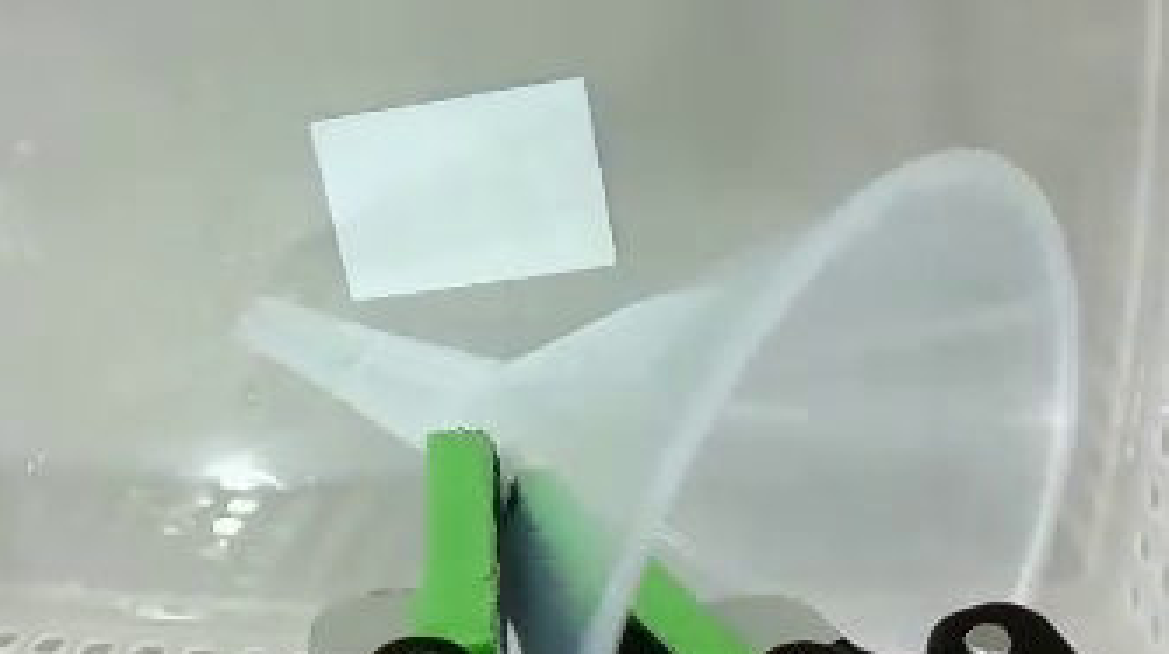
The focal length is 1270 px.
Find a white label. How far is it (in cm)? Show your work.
Position in the image: (463, 194)
Endpoints: (331, 215), (600, 170)
Size in pixels = sqrt((600 - 331)**2 + (215 - 170)**2) = 273 px
True size ~ 5.1 cm
Distance from the camera = focal length * true size / size in pixels = 1270 * 5.1 / 273 = 23.7 cm
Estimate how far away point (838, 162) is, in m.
0.220
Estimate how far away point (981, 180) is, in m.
0.216
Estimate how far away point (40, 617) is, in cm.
27.3
